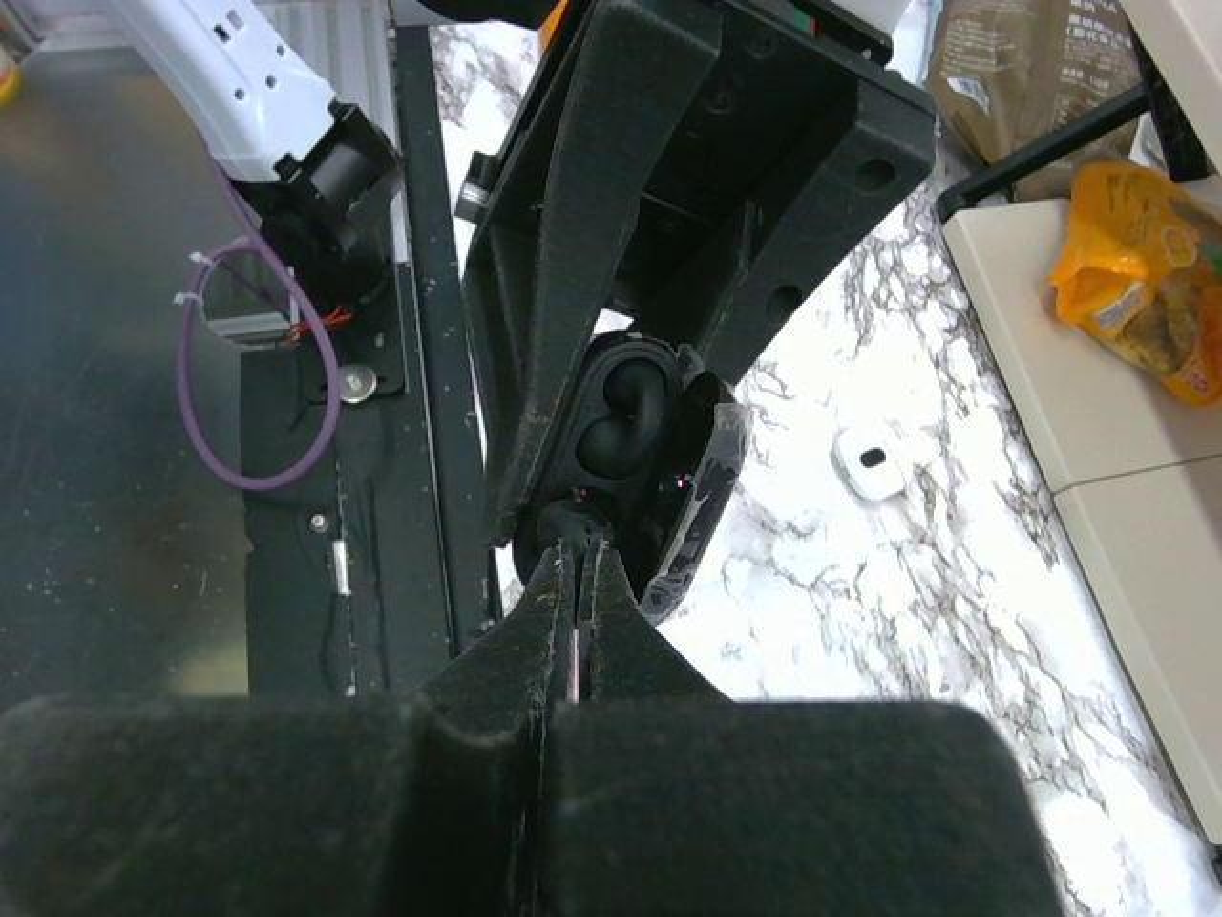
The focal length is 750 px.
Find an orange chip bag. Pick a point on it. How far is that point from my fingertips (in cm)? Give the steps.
Where the fingertips would meet: at (585, 562), depth ≈ 14.9 cm
Orange chip bag: at (1138, 268), depth ≈ 48.6 cm
Forward = object depth - fingertip depth = 48.6 - 14.9 = 33.7 cm
Right of the fingertips ≈ 34.9 cm
Down from the fingertips ≈ -14.7 cm
Total distance = sqrt(forward^2 + right^2 + down^2) = sqrt(33.7^2 + 34.9^2 + (-14.7)^2) = 50.7 cm
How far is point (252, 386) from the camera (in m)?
0.520
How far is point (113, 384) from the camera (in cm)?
51.4
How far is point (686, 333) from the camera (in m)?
0.178
